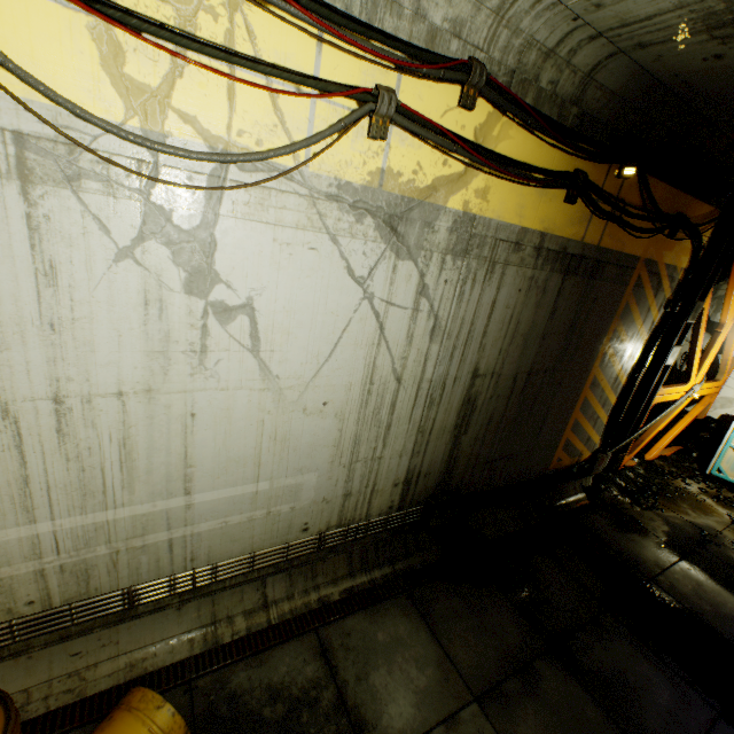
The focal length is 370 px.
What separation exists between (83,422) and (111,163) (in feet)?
6.84

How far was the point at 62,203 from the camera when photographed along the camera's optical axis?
253cm

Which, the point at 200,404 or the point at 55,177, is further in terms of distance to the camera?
the point at 200,404

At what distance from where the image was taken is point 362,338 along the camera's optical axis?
4176mm

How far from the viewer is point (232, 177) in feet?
9.65

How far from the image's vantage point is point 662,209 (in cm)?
597

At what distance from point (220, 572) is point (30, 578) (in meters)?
1.82

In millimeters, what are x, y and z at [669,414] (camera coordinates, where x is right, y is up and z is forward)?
(8389, -1321, 10188)

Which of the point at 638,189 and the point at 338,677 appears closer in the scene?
the point at 338,677

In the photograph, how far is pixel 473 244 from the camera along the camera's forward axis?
4391 mm

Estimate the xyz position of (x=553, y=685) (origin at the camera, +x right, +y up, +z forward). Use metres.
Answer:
(2.42, -4.13, 4.76)

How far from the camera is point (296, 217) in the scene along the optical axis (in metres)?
3.30

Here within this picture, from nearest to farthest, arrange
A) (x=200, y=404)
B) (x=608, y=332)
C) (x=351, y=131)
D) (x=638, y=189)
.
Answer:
(x=351, y=131), (x=200, y=404), (x=638, y=189), (x=608, y=332)

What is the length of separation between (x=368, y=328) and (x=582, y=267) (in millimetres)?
3701

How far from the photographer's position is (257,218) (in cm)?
315

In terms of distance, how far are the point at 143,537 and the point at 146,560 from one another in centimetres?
33

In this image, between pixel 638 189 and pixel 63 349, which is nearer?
pixel 63 349

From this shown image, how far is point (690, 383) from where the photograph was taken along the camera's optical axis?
32.5 ft

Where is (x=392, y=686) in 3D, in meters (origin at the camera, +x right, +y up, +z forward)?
(0.31, -3.85, 4.42)

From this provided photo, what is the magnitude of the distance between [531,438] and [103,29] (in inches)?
295

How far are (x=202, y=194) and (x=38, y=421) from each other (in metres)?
2.26

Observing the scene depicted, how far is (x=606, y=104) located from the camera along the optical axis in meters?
4.46

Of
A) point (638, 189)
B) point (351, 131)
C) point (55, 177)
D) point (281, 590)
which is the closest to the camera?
point (55, 177)
